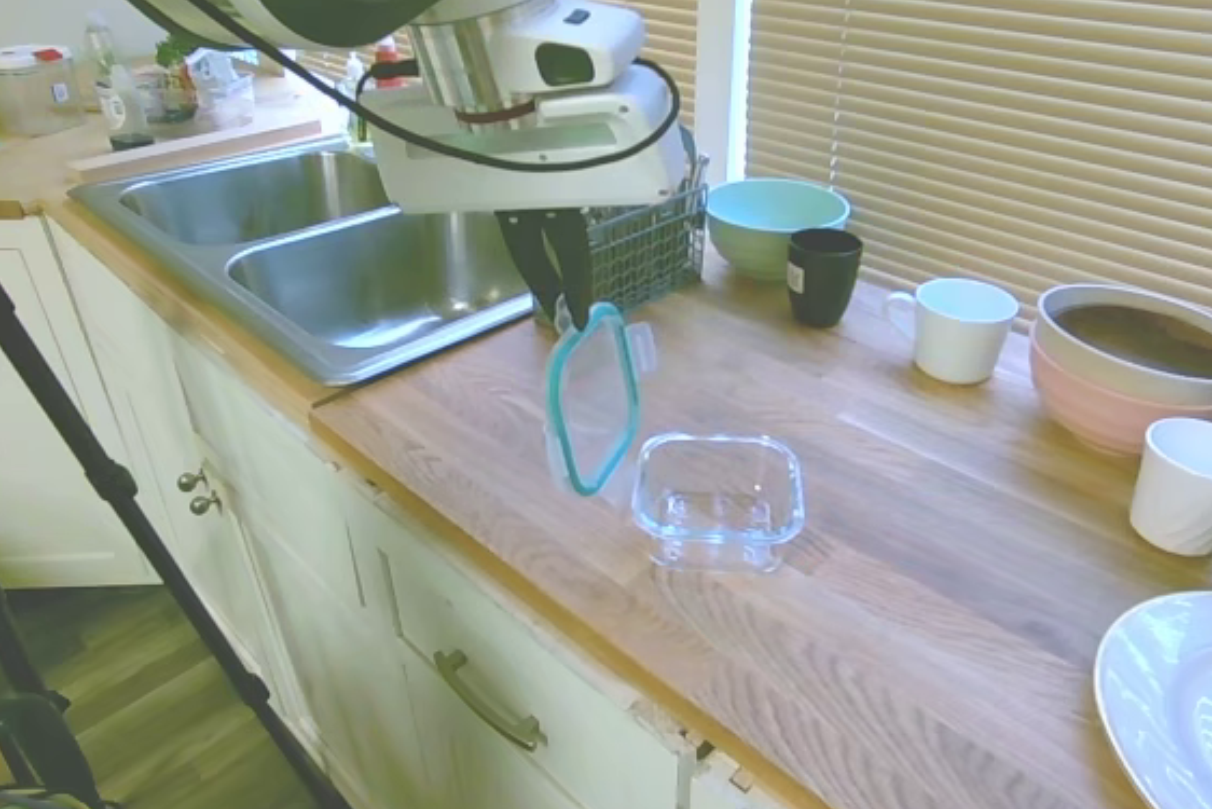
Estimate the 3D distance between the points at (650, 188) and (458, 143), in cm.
12.4
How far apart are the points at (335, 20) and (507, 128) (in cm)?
14.3
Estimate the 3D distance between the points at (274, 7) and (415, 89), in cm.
15.8
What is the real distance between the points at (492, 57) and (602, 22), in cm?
6.3
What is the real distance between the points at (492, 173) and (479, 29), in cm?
10.0
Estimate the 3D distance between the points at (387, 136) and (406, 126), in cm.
1.8
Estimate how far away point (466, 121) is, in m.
0.496
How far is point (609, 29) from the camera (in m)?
0.457
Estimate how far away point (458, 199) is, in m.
0.545
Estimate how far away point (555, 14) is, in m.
0.464
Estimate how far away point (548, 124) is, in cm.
49.6
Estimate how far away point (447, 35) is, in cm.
44.8
